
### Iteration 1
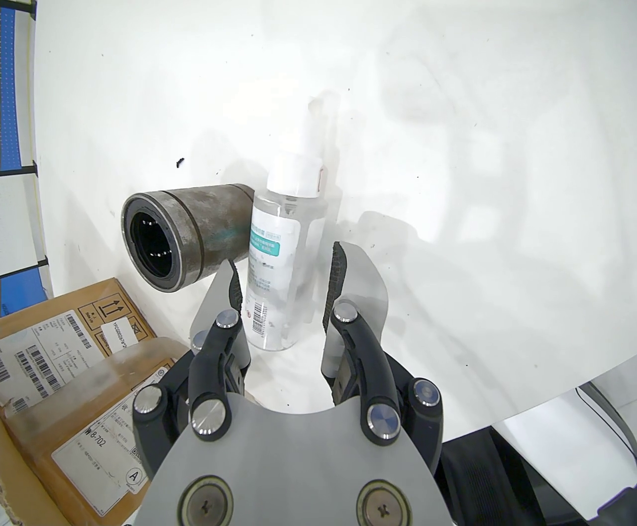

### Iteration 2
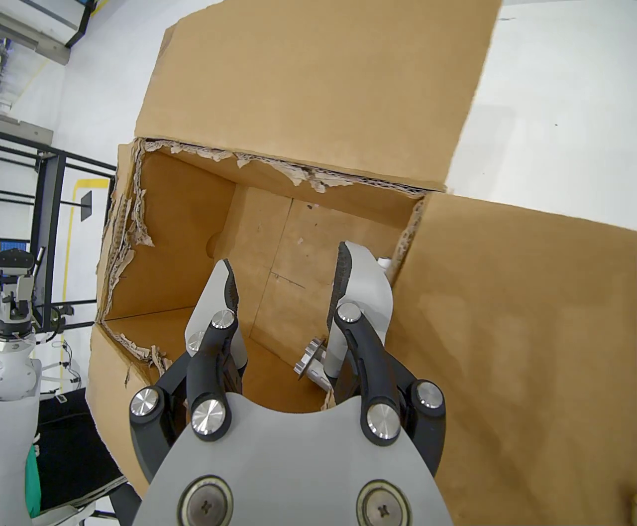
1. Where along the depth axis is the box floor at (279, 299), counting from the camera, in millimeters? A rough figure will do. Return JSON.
{"estimate_mm": 349}
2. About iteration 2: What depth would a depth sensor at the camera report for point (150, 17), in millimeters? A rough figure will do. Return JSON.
{"estimate_mm": 1928}
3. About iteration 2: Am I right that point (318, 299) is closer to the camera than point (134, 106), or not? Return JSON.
{"estimate": true}
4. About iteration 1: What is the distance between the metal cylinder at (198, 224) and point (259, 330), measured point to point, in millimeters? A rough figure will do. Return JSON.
{"estimate_mm": 66}
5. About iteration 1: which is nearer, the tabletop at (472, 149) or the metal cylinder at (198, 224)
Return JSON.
{"estimate": "tabletop"}
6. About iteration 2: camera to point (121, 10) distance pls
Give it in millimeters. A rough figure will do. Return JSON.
{"estimate_mm": 2237}
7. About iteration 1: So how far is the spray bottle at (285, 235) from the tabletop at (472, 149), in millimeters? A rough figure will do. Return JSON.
{"estimate_mm": 91}
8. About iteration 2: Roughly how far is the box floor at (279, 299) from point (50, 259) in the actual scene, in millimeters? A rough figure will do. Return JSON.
{"estimate_mm": 1165}
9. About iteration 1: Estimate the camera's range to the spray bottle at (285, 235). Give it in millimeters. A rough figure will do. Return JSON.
{"estimate_mm": 114}
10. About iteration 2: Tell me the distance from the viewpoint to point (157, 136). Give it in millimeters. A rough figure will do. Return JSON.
{"estimate_mm": 230}
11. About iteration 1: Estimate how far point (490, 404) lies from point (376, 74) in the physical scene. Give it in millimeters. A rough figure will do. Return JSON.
{"estimate_mm": 185}
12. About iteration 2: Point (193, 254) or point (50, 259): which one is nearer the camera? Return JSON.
{"estimate": "point (193, 254)"}
